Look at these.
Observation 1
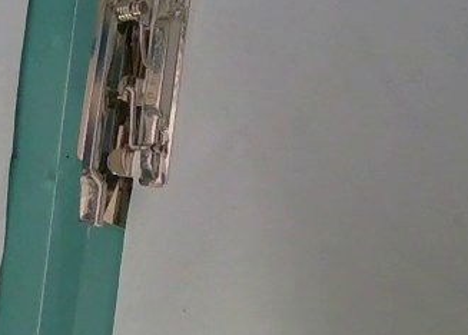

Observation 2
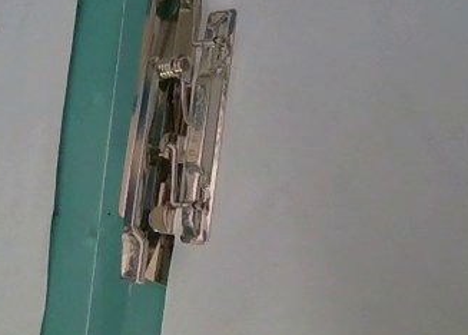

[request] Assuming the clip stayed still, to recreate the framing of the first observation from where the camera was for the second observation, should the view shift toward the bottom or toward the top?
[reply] toward the bottom
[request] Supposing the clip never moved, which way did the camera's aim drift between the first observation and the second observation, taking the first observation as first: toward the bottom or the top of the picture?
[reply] the top
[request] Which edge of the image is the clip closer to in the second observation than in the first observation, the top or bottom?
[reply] bottom
